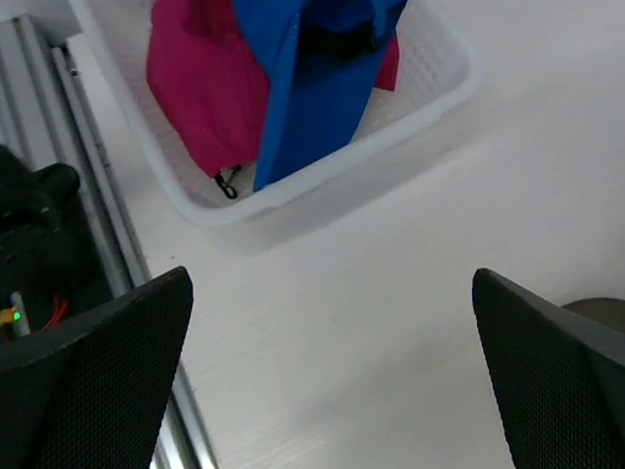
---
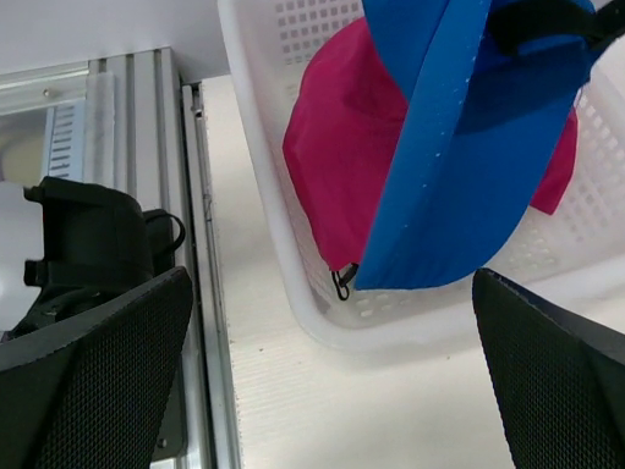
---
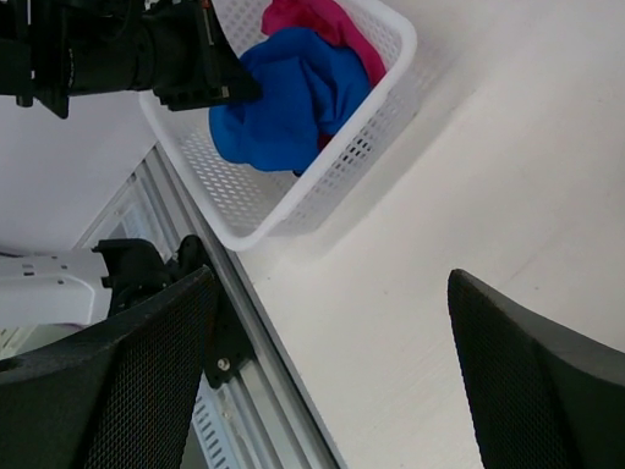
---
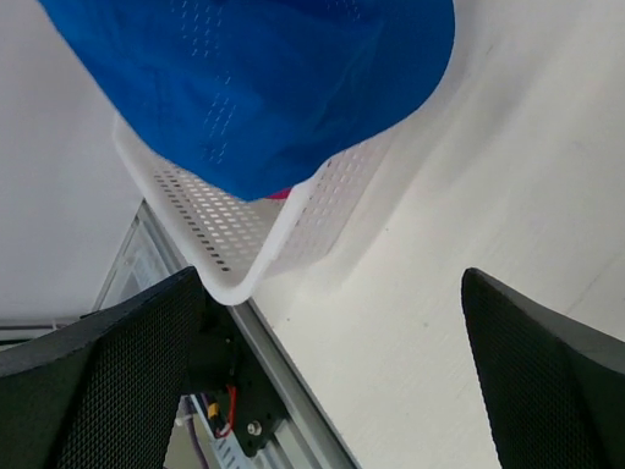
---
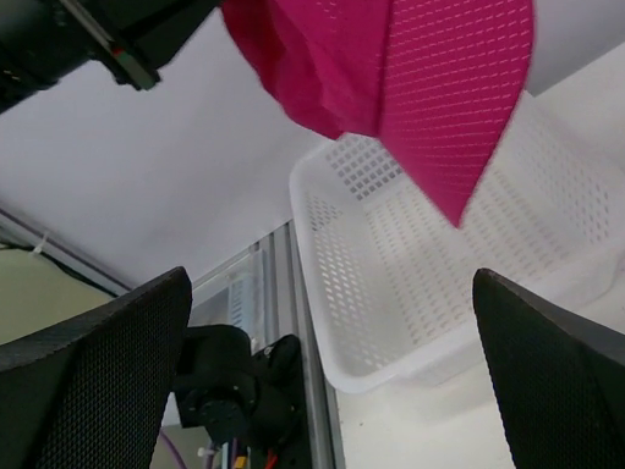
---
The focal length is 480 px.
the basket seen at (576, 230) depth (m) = 0.41
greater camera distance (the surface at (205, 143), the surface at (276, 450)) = surface at (205, 143)
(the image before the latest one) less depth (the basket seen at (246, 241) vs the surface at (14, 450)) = surface at (14, 450)
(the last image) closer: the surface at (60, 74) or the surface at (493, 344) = surface at (493, 344)
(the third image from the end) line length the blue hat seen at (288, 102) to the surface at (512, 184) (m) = 0.23
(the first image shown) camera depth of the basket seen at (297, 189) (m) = 0.34
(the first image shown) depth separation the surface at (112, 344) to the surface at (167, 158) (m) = 0.26
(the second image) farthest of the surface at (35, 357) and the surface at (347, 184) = surface at (347, 184)
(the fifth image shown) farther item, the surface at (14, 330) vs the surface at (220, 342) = surface at (14, 330)
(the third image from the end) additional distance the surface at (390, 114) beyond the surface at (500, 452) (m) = 0.35
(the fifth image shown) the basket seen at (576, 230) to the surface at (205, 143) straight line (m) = 0.46
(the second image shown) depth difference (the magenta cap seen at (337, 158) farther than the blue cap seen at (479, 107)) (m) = 0.07
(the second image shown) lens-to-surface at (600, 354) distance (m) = 0.08
